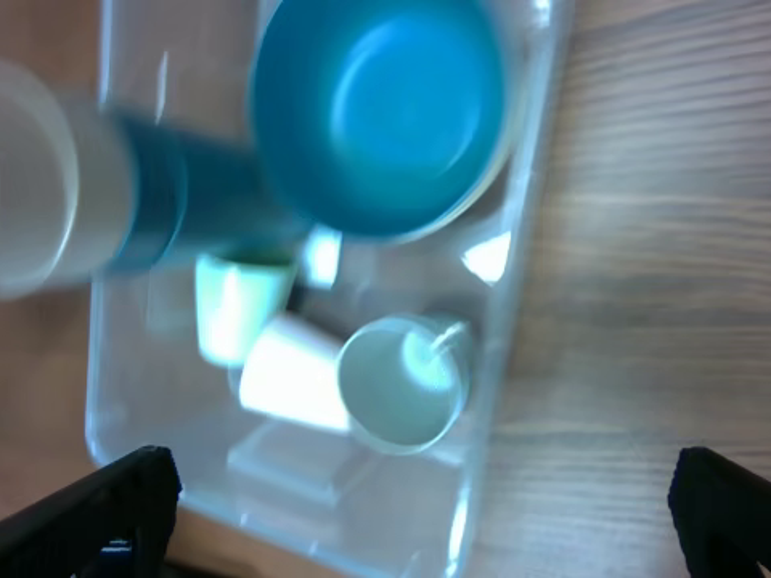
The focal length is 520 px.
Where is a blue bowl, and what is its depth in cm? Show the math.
Position in the image: (379, 105)
Edge pixels: (254, 119), (506, 119)
Apparent size = 506 − 254 = 252 px
Physical size ≈ 16.2 cm
Depth = focal length × physical size / apparent size = 520 × 16.2 / 252 = 33.4 cm
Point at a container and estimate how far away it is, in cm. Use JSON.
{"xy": [373, 512], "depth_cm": 44.8}
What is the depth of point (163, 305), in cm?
39.0
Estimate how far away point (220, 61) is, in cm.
44.9
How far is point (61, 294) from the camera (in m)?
0.550
